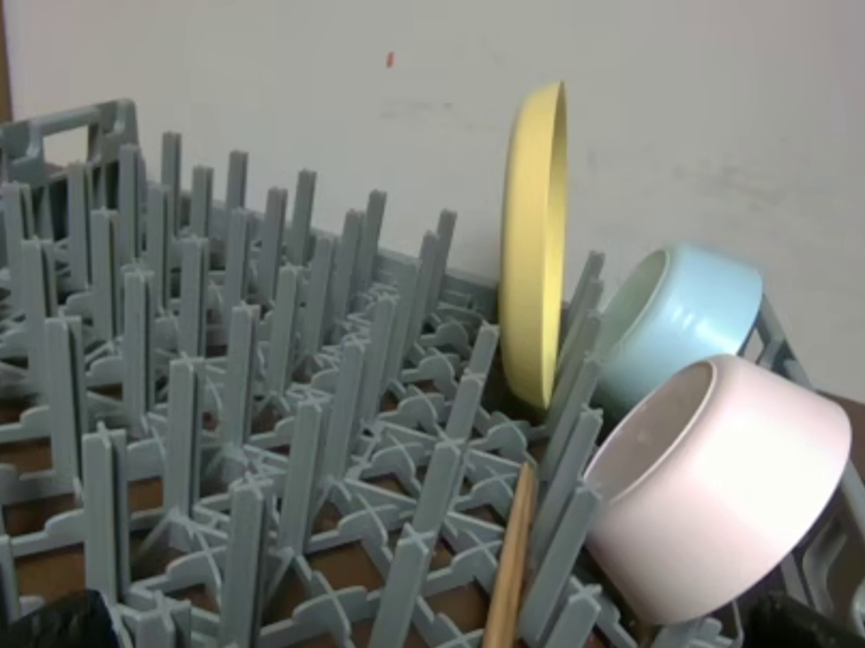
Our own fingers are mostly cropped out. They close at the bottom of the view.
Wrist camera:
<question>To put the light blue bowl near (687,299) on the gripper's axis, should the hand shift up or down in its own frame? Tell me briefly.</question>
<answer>Go down.</answer>
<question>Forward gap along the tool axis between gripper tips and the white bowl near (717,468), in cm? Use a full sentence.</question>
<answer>Only counting the approach direction, the white bowl near (717,468) is forward of the fingertip plane by 14 centimetres.</answer>
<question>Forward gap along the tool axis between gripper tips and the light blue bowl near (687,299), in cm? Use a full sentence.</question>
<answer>Only counting the approach direction, the light blue bowl near (687,299) is forward of the fingertip plane by 28 centimetres.</answer>
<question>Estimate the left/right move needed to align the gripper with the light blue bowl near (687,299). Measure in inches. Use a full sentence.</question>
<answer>The horizontal offset in the image from the tool tip to the light blue bowl near (687,299) is 6 inches to the right.</answer>
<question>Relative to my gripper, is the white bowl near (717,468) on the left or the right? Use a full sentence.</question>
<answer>The side of the gripper that the white bowl near (717,468) is on is the right.</answer>
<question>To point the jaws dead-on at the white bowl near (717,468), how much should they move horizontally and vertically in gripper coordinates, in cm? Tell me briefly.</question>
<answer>Go 11 centimetres to the right and 6 centimetres down.</answer>
